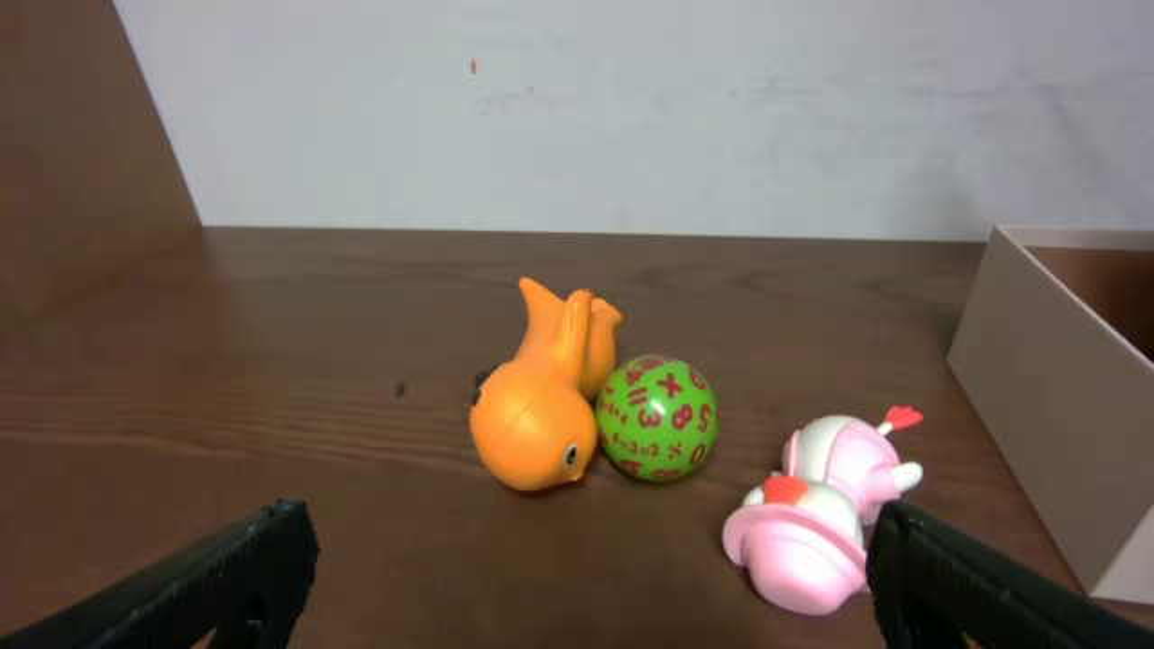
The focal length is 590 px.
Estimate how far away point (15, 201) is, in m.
0.510
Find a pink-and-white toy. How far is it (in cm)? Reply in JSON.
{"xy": [790, 538], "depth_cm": 24.4}
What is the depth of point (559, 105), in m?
0.576
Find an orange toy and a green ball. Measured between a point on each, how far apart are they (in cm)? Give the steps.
Orange toy: at (531, 417), depth ≈ 29.5 cm
Green ball: at (655, 402), depth ≈ 29.6 cm
Difference across the image ≈ 6.3 cm
Depth difference = 29.6 - 29.5 = 0.1 cm
Distance = √(difference across the image² + depth difference²) = √(6.3² + 0.1²) = 6.3 cm
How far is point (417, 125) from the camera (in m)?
0.610
